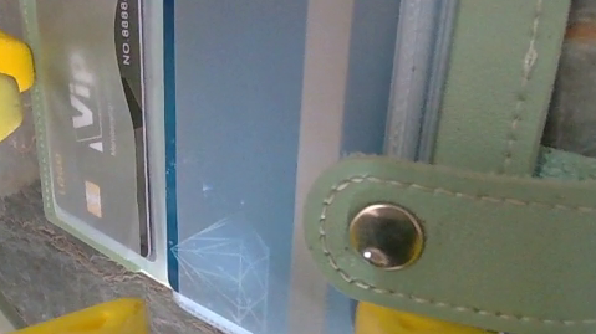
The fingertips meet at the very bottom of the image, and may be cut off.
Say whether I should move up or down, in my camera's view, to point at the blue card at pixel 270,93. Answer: Up
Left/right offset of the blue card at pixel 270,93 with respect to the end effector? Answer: Right by 0.4 centimetres
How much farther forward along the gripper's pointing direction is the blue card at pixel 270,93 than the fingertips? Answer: About 1.9 centimetres
